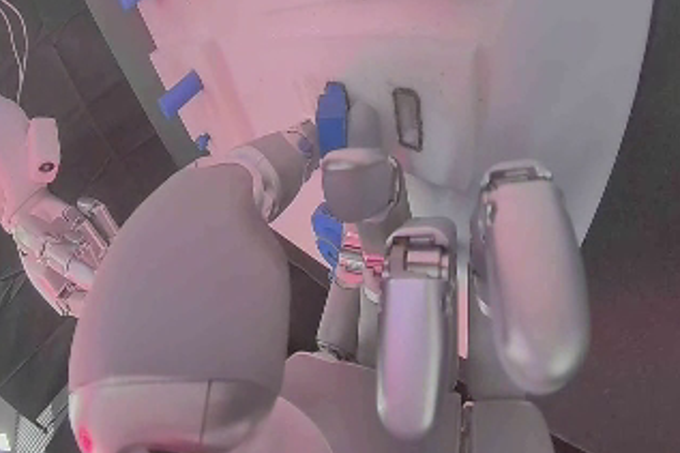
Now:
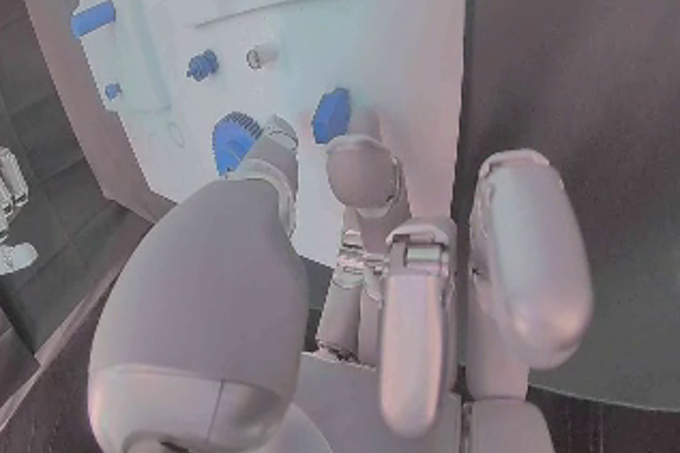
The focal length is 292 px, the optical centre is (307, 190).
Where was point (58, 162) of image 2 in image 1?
[136, 141]
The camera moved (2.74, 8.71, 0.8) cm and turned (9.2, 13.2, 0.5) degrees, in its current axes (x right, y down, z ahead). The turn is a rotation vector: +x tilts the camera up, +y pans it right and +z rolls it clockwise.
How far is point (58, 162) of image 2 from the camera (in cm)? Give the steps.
Same point in image 1: (136, 141)
Lens distortion: too large to triangulate
Depth by eye ~ 84.0 cm
